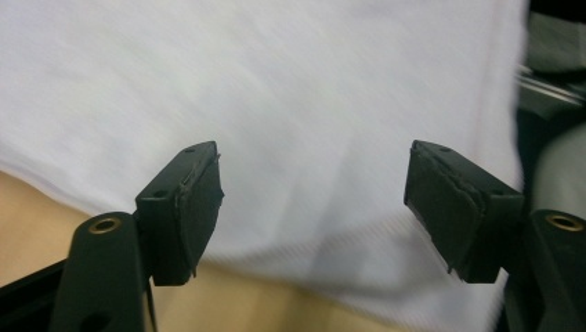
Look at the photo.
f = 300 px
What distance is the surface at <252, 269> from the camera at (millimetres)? 140mm
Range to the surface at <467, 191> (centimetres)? 7.5cm
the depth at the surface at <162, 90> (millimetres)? 183mm
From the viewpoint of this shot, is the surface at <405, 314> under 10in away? yes
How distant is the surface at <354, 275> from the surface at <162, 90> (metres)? 0.152m
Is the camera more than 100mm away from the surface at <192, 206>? no
